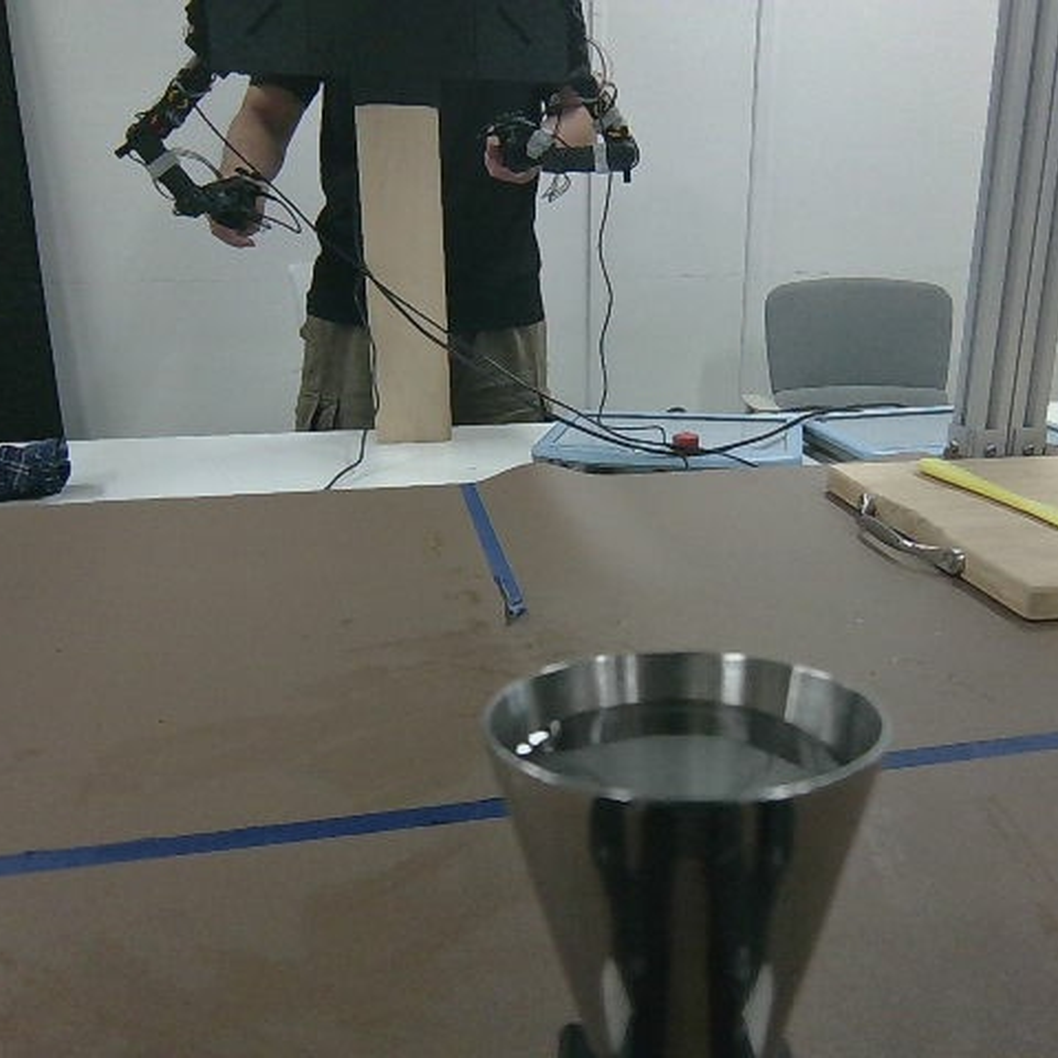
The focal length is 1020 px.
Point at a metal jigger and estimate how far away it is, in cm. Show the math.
Position in the image: (748, 821)
Edges: (525, 855), (843, 855)
Apparent size = 843 - 525 = 318 px
Real size ~ 5.5 cm
Distance from the camera = focal length * real size / apparent size = 1020 * 5.5 / 318 = 17.6 cm
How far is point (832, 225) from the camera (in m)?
2.712
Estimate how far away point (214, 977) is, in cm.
25.6
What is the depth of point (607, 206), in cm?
253.9
